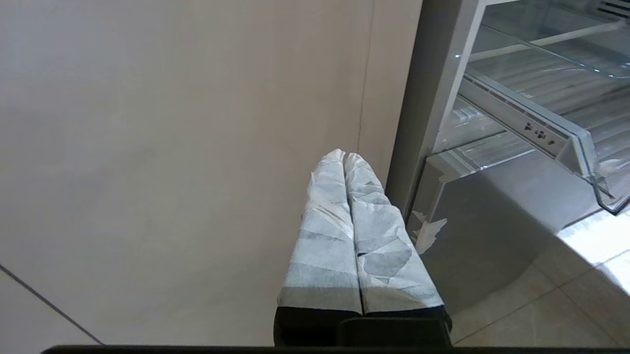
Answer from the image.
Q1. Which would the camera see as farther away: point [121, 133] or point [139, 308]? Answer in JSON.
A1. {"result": "point [139, 308]"}

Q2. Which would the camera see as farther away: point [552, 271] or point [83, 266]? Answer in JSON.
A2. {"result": "point [552, 271]"}

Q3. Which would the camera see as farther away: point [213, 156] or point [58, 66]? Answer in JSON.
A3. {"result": "point [213, 156]"}

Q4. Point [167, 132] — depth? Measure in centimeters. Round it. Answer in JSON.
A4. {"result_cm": 32}

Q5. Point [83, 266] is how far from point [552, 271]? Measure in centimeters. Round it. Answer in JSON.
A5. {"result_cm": 147}

